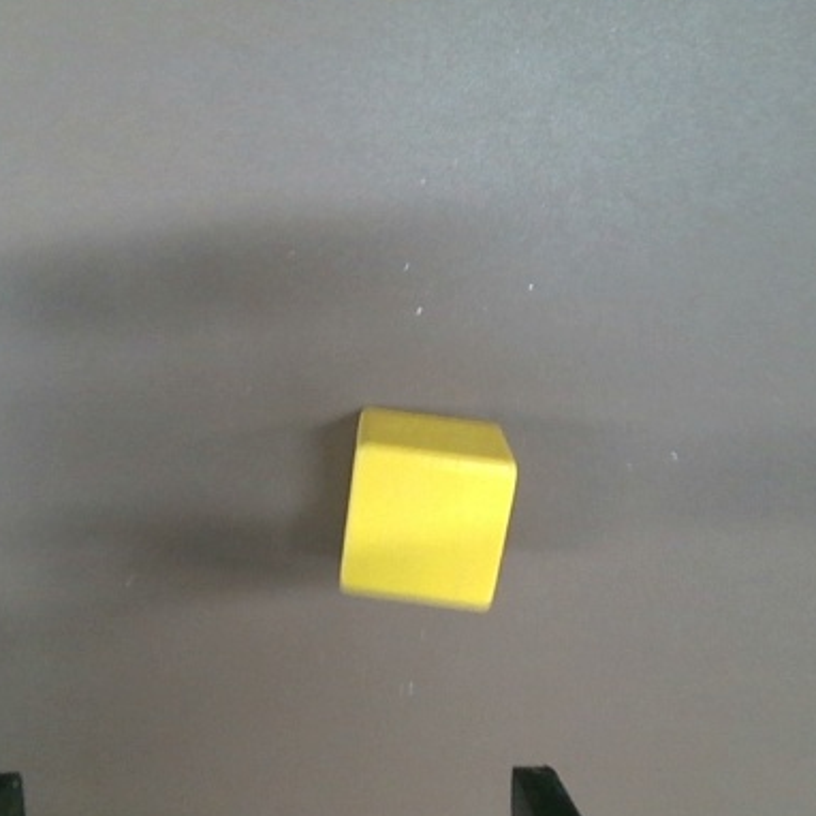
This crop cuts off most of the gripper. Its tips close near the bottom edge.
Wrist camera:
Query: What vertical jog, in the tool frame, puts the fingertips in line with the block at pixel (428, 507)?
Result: up 1.6 inches
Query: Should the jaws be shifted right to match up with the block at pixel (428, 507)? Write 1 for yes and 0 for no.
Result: 1
